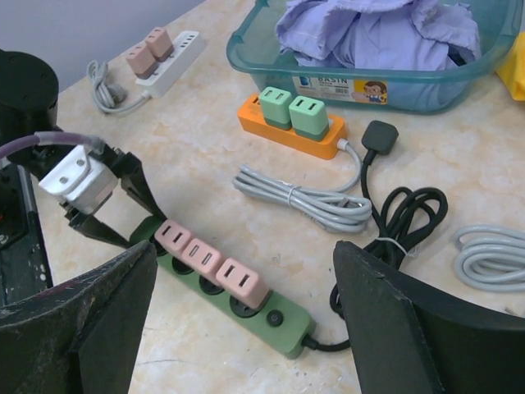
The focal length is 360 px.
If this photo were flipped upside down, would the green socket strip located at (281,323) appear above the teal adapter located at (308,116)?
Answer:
Yes
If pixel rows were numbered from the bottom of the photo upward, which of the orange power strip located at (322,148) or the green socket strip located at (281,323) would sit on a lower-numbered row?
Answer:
The green socket strip
